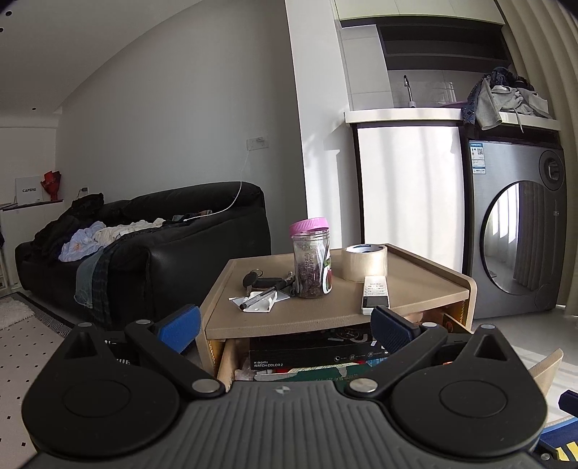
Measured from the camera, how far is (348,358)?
36.6 centimetres

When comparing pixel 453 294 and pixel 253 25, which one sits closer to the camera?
pixel 453 294

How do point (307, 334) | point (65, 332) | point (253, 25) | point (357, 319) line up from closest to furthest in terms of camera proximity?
point (357, 319)
point (307, 334)
point (65, 332)
point (253, 25)

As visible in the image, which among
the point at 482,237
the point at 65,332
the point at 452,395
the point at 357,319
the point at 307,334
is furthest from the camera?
the point at 65,332

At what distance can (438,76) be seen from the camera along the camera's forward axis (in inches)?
51.32

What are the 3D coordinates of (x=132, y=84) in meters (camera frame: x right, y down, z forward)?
(-1.554, -1.597, 2.079)

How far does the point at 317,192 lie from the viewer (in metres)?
1.258

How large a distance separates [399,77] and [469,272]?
3.835 feet

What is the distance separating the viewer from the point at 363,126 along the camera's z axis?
40.31 inches

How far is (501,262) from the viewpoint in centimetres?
87.2

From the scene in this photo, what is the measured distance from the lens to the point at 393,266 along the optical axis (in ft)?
1.749

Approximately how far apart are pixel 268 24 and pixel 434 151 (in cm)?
160.0

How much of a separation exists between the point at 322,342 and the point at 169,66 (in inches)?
100.90

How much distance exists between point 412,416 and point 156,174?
8.159ft

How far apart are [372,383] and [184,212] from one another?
178.4 cm

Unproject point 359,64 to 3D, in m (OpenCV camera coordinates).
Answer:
(0.430, -1.021, 1.271)

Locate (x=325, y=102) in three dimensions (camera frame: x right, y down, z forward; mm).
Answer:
(195, -665, 1157)

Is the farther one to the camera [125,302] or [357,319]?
[125,302]

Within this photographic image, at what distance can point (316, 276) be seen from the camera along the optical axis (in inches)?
15.99

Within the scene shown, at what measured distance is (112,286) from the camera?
0.969m

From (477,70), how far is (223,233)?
188.5 cm

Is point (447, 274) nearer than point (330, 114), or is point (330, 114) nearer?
point (447, 274)

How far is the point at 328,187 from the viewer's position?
123.8 centimetres
